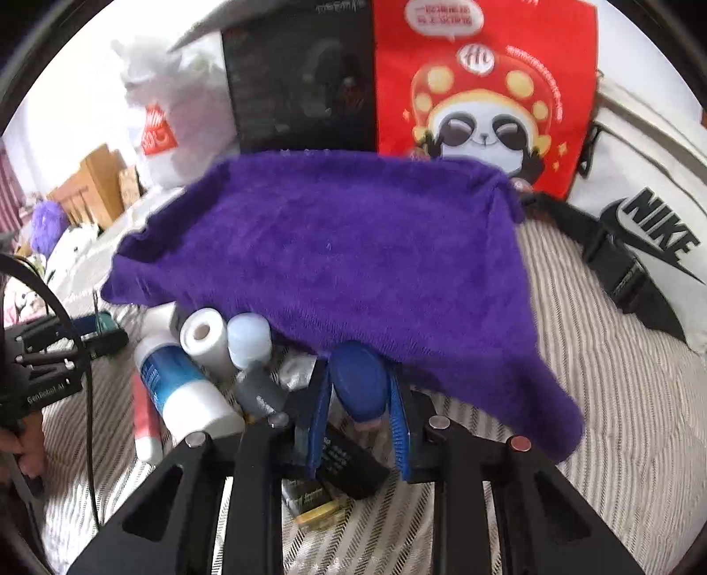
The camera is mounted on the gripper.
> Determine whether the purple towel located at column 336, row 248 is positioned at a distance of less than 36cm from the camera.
yes
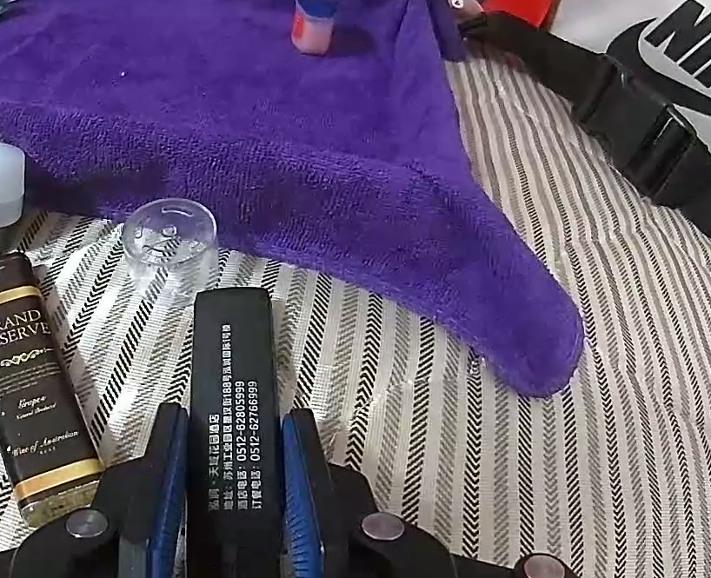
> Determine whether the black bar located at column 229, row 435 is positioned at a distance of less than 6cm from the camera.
no
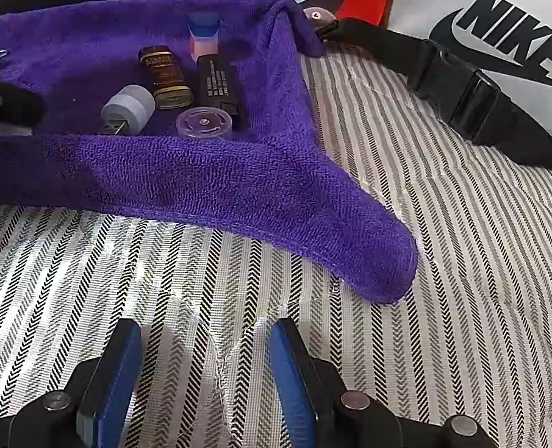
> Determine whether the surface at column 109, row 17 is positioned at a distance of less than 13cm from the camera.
no
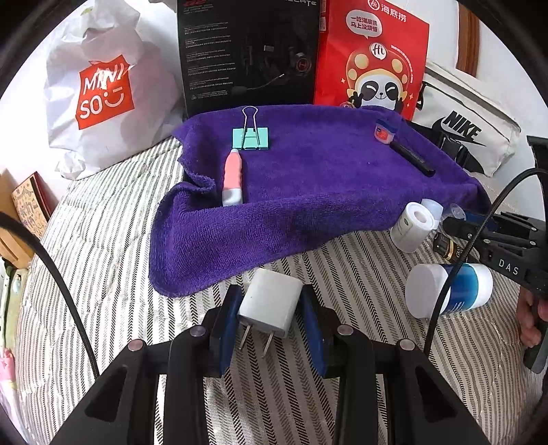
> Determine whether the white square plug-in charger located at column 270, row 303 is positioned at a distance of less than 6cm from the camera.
no
